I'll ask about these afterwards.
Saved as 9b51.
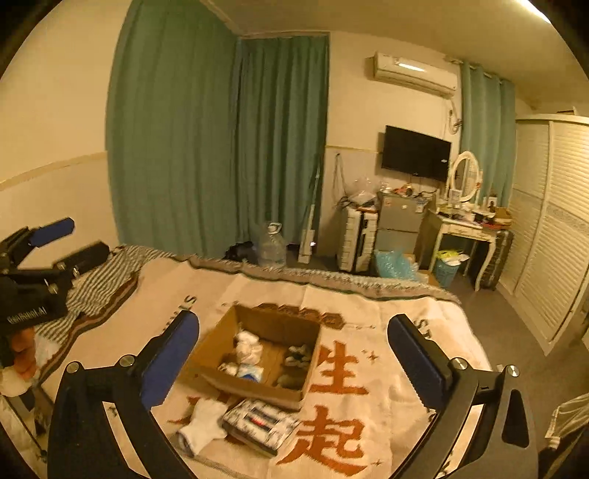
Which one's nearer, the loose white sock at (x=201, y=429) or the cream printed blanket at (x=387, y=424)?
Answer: loose white sock
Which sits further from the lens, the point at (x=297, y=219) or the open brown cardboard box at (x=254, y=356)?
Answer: point at (x=297, y=219)
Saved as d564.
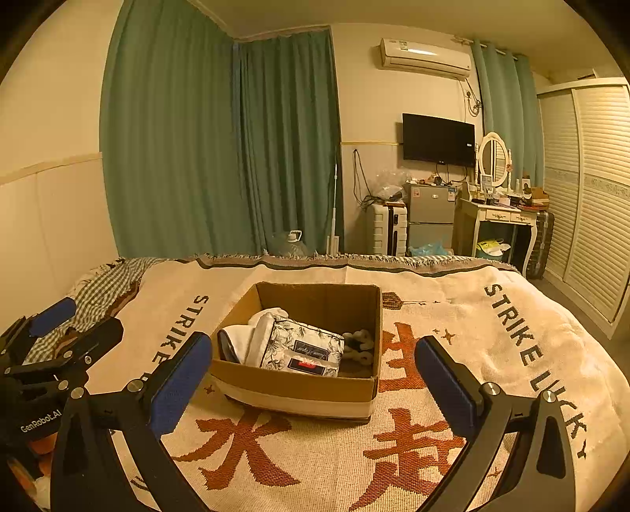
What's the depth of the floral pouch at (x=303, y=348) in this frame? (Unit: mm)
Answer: 289
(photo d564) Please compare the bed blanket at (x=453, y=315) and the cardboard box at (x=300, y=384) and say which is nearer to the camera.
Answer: cardboard box
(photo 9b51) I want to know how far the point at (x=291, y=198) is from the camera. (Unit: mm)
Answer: 2336
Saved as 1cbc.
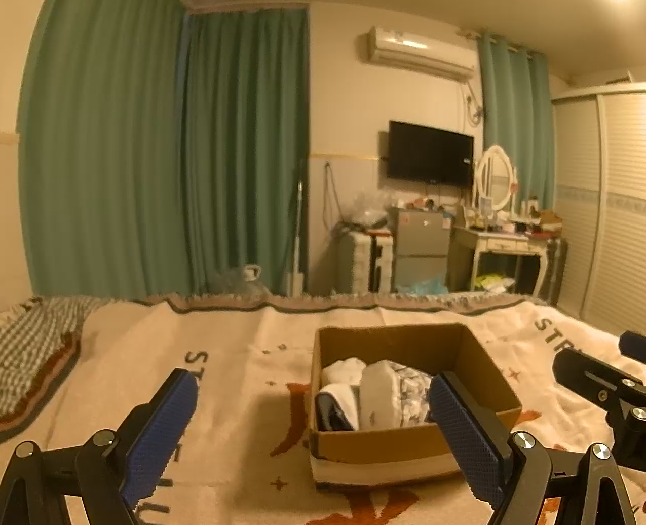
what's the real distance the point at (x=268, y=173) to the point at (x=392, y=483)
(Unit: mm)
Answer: 2197
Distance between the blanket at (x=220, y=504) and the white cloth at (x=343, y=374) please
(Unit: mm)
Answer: 209
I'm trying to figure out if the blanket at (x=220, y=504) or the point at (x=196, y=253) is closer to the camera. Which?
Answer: blanket at (x=220, y=504)
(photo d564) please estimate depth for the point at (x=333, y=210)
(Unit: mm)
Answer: 2223
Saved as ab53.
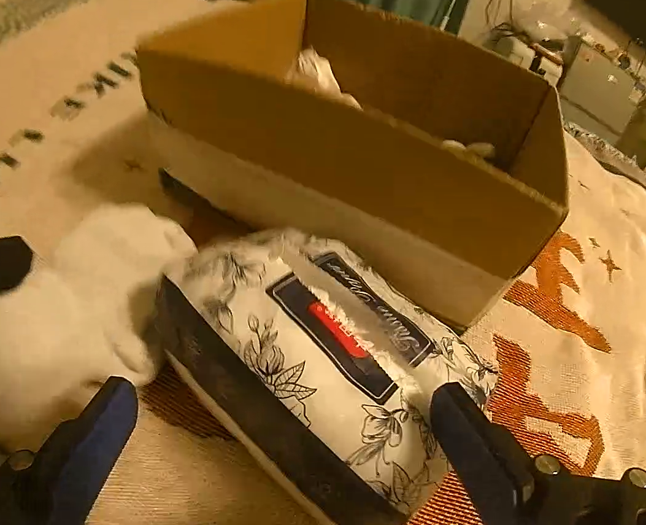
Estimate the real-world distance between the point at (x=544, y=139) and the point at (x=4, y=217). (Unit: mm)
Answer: 377
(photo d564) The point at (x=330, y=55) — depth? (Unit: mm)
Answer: 1654
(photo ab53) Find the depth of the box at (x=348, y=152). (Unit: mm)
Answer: 144
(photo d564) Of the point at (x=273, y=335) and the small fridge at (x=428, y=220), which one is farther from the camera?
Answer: small fridge at (x=428, y=220)
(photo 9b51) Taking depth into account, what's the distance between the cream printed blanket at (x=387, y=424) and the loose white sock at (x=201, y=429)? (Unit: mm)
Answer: 367
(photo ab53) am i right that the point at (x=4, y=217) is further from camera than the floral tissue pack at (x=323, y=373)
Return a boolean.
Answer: True
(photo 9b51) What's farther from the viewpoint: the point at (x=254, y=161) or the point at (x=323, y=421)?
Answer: point at (x=254, y=161)
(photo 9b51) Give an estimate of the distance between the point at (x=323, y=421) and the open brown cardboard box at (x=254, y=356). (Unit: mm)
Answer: 215
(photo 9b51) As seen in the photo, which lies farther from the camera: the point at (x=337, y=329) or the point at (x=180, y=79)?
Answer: point at (x=180, y=79)
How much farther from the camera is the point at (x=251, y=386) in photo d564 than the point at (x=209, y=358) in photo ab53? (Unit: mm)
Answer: 147
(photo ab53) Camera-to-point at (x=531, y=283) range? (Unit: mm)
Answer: 255
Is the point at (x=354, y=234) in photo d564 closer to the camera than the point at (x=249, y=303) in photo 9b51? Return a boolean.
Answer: False
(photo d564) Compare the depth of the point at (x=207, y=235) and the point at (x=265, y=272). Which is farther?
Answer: point at (x=207, y=235)
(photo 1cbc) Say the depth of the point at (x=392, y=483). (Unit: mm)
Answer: 259
